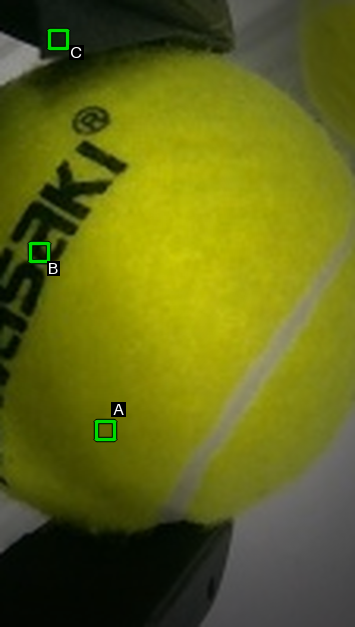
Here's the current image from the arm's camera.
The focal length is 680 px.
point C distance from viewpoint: 72 mm
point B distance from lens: 66 mm
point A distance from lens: 69 mm
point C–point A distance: 42 mm
